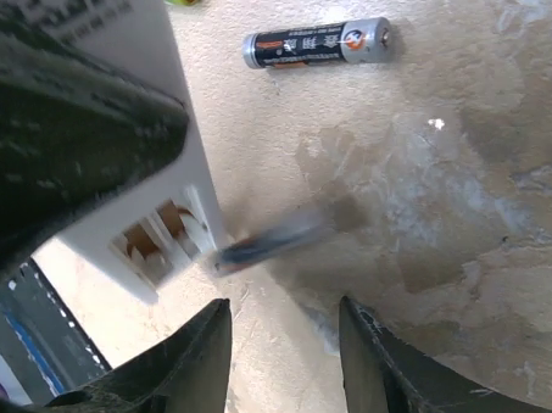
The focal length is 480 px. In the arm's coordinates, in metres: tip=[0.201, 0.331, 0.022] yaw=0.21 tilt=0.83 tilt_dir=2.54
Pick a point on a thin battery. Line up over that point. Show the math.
Thin battery: pixel (355, 42)
Where the gripper would land: (309, 295)
Error right in the picture: about 0.021 m
Error up in the picture: about 0.075 m
Picture right, in the arm's axes = (cos(yaw), sin(yaw)) = (cos(0.21), sin(0.21)) = (0.978, 0.208)
Picture up, in the arm's axes = (-sin(yaw), cos(yaw)) = (-0.208, 0.978)
Move = error right * picture right + error up * picture up = 0.021 * (0.978, 0.208) + 0.075 * (-0.208, 0.978) = (0.005, 0.078) m
Target = tip + move = (0.201, 0.331) + (0.005, 0.078) = (0.206, 0.409) m
Distance to move = sqrt(0.005^2 + 0.078^2) = 0.078 m
Lined up to begin with (within 0.02 m)? 0.078 >= 0.02, so no
